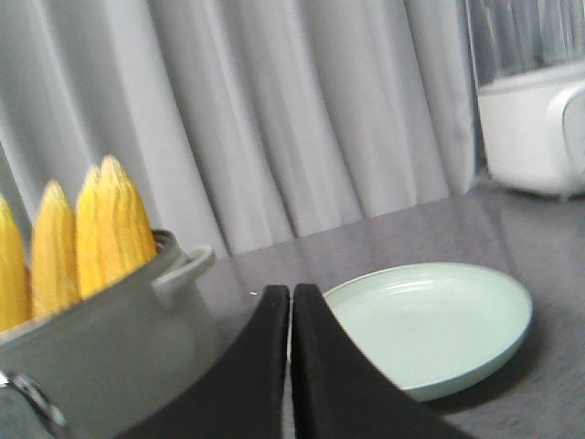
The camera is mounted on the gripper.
In end-effector coordinates, the vertical delta from the gripper's pointing axis to the white plate at 441,325 is 16 centimeters down.
Along where the gripper points, the separation between its tips and the white plate at 441,325 is 22 centimeters.
Horizontally, the corn cob at 53,265 is offset from the gripper to the left.
The arm's lateral step to align the jaws with the white plate at 441,325 is 13 centimeters right.
From the viewpoint of this photo, the corn cob at 53,265 is 44 centimeters away.
